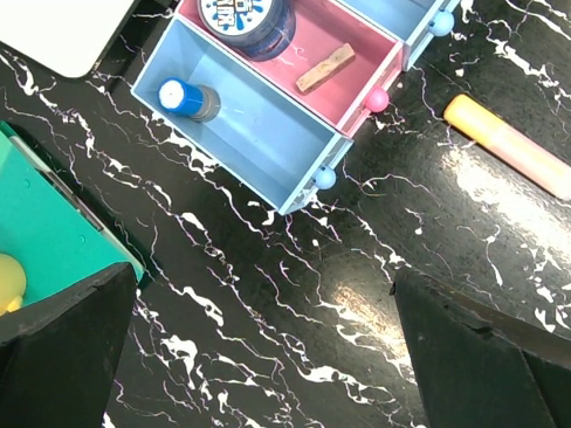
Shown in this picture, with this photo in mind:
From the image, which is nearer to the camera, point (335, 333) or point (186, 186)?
point (335, 333)

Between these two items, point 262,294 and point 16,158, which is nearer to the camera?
point 262,294

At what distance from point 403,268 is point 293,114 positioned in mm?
167

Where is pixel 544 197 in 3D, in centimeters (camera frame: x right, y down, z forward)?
(20.9, -1.4, 37.2)

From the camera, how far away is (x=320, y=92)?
15.94 inches

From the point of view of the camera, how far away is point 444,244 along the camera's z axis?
392mm

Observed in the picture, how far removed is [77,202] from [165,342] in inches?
6.67

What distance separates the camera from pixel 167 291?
454 millimetres

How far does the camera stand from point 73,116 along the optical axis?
470 mm

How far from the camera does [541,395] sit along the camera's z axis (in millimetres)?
72

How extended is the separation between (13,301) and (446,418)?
48.5cm

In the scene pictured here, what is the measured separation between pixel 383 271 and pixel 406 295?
0.271 meters

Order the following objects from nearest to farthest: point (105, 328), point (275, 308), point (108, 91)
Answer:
1. point (105, 328)
2. point (275, 308)
3. point (108, 91)

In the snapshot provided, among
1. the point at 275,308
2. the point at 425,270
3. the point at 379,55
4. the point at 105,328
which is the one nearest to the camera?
the point at 105,328

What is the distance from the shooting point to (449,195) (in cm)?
38.9

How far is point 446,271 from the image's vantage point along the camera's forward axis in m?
0.393

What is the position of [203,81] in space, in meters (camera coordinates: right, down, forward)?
(-0.078, -0.126, 0.429)

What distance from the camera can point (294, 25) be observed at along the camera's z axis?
0.400 m

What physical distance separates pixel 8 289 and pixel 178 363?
19.2 cm

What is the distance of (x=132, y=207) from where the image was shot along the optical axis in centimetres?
45.9

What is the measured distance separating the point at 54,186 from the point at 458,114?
1.272ft

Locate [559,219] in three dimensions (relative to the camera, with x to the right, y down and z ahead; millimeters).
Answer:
(220, 4, 371)

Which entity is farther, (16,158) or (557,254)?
(16,158)
